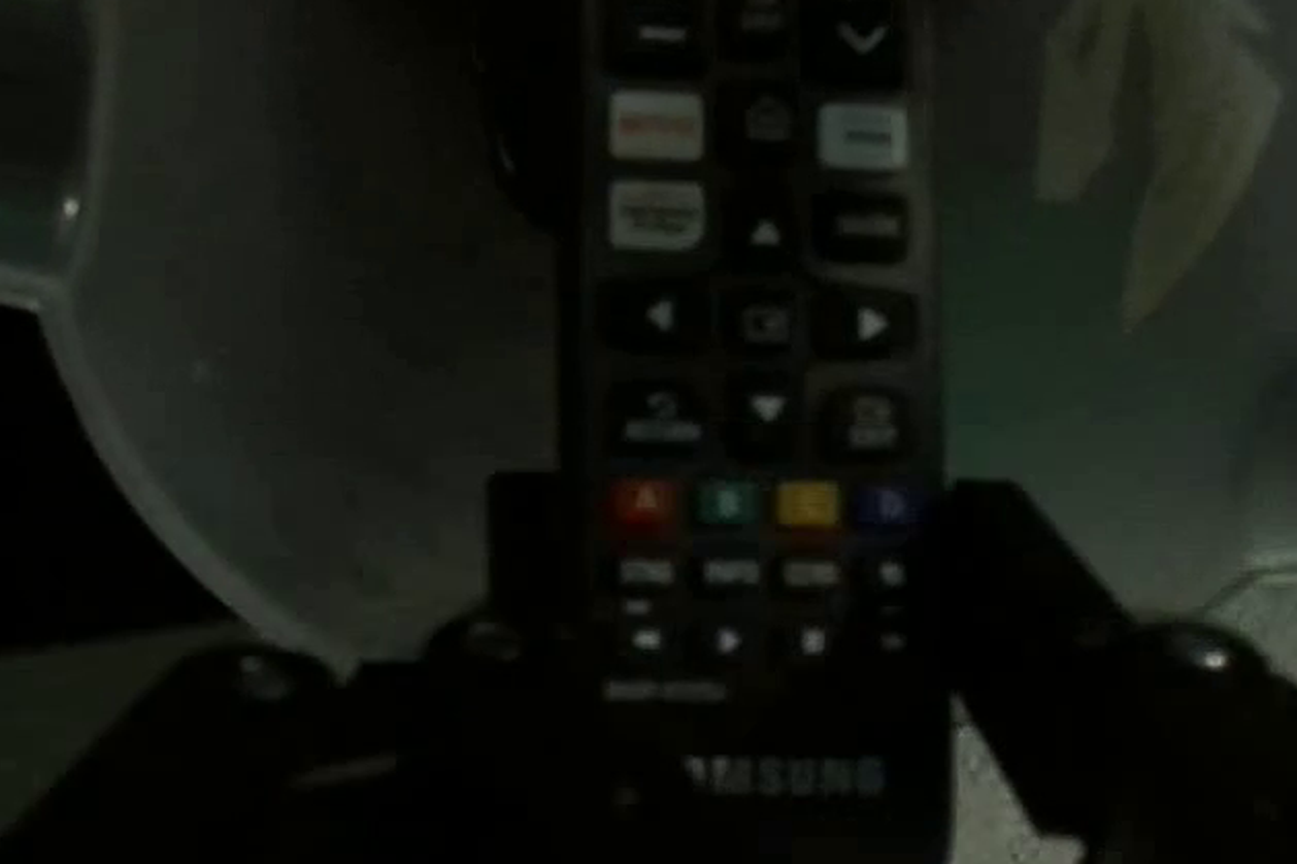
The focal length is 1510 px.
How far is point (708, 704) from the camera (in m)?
0.15
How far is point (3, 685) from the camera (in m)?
0.36
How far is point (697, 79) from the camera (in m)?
0.16
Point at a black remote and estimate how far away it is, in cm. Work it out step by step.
Location: (751, 267)
Edge pixels: (565, 288), (936, 277)
Span in pixels = √((936 − 565)² + (288 − 277)²) = 371 px
Actual span ≈ 4.1 cm
Distance = focal length × actual span / span in pixels = 1510 × 4.1 / 371 = 16.7 cm
